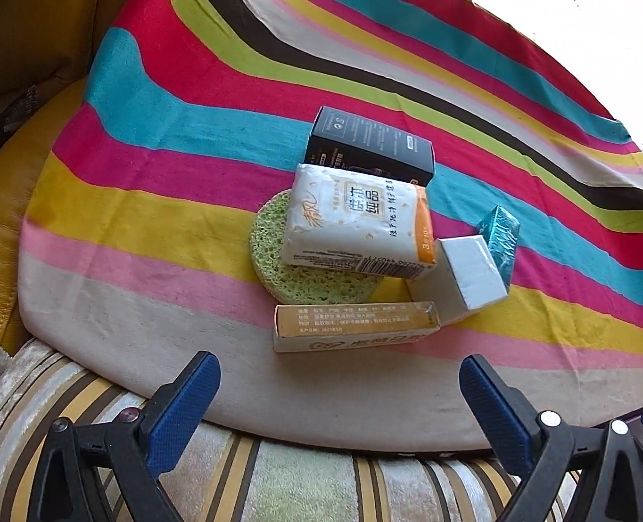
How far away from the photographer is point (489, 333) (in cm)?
17.1

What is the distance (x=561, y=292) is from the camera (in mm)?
205

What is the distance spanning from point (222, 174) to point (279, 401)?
5.81 inches

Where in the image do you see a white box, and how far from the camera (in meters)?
[471,274], 0.133 meters

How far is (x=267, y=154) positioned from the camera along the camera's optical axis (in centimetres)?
20.2

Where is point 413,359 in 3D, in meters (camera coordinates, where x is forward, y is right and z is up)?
(0.154, 0.052, -0.056)

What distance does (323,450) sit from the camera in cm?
13.0

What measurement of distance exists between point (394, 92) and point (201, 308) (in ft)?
0.994

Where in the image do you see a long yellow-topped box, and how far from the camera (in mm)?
(356,333), 123 mm

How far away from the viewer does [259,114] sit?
0.223m

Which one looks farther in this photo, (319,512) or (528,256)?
(528,256)

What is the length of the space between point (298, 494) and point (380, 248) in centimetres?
12.1

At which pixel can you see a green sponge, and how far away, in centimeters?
(287, 270), 14.7 centimeters

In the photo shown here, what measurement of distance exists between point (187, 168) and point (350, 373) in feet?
0.560

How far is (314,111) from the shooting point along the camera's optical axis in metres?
0.239

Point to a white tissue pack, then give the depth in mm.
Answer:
(358, 223), 133 mm

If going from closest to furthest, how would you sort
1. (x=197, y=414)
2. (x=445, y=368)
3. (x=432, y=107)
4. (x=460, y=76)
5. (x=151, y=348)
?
1. (x=197, y=414)
2. (x=151, y=348)
3. (x=445, y=368)
4. (x=432, y=107)
5. (x=460, y=76)

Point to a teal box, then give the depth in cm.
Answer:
(502, 239), 16.8 cm

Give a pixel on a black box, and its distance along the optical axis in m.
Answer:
(372, 145), 0.169 m

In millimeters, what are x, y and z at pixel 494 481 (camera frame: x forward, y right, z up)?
(116, 104, -135)

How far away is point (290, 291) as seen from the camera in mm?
143

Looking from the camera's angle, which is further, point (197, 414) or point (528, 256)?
point (528, 256)

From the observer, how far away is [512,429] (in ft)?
0.197
